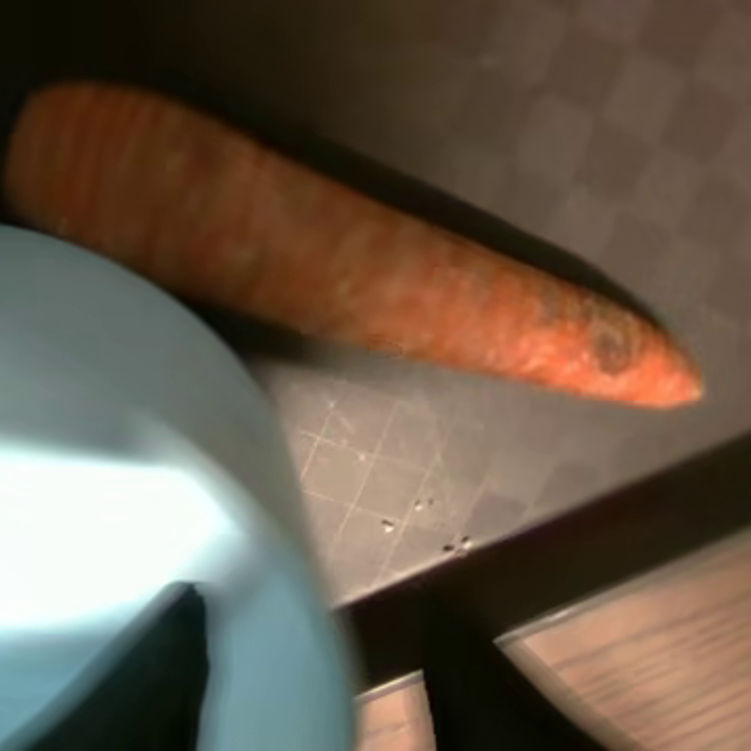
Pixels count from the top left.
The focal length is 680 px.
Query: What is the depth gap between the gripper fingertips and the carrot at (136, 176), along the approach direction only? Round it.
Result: 0.04 m forward.
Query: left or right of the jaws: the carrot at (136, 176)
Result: Confirmed: left.
